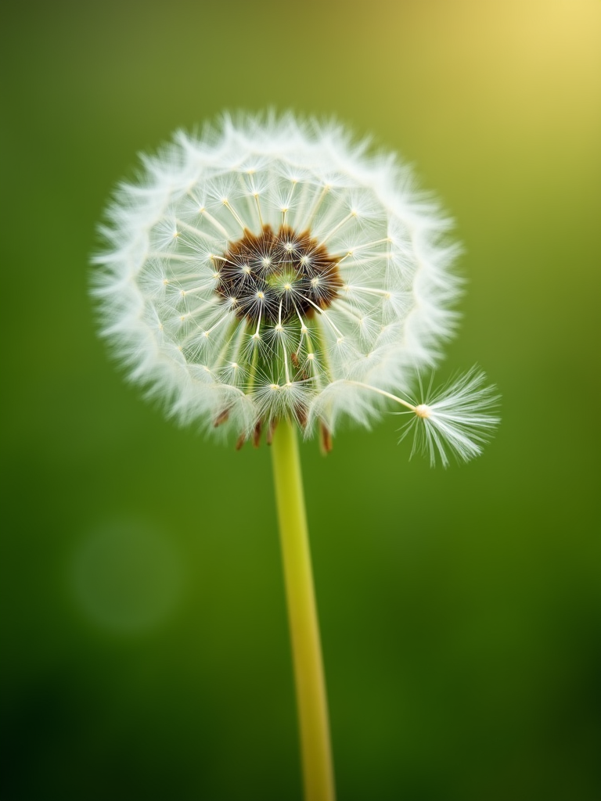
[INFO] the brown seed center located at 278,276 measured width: 1.5 centimeters
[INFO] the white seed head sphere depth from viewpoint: 12.7 centimeters
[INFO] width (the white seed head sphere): 4.7 centimeters
